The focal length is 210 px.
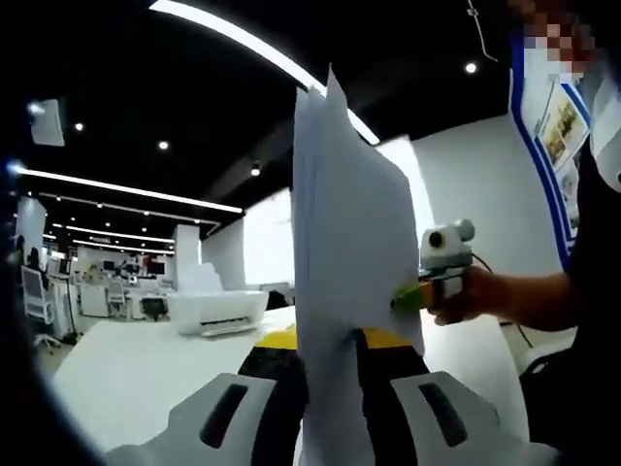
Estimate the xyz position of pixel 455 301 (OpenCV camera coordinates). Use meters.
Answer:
(0.174, 0.093, 0.230)

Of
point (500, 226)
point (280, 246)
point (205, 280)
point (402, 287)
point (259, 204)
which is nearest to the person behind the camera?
point (402, 287)

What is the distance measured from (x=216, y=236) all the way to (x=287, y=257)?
337.3 centimetres

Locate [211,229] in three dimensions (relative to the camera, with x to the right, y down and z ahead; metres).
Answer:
(-3.784, -0.124, 5.843)

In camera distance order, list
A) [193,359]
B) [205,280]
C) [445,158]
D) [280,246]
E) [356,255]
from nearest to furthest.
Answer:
[356,255] → [193,359] → [205,280] → [445,158] → [280,246]

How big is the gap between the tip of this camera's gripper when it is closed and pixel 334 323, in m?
0.012

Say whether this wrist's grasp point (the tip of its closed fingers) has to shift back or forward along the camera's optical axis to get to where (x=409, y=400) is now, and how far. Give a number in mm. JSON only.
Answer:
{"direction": "back", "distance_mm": 80}

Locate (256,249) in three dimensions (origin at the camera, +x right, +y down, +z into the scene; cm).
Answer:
(-158.3, 36.5, 433.2)

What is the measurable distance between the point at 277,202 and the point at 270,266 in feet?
4.330

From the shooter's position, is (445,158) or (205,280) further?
(445,158)

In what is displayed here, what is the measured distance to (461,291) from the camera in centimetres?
22.8

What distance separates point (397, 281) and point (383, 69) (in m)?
2.524

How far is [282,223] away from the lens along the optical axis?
3.922m

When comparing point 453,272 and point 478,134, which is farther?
point 478,134

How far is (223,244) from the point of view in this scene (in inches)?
210.58

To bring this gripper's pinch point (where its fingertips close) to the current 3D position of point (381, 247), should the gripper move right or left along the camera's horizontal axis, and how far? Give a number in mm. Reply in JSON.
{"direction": "right", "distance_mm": 52}

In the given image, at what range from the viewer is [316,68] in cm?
170.7

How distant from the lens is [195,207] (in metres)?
4.425

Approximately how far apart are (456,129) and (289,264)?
354.0 centimetres

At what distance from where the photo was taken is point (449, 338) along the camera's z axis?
38.5 centimetres

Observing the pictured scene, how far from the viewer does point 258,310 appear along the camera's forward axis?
0.811 metres

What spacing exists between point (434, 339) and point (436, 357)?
0.112 m

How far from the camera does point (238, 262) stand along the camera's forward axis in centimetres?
474.5

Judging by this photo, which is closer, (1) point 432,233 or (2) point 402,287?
(2) point 402,287

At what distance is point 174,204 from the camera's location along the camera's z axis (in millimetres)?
3975

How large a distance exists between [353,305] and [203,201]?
4459 millimetres

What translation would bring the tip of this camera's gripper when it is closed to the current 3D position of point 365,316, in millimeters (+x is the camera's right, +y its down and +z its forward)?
(32, 16, 29)
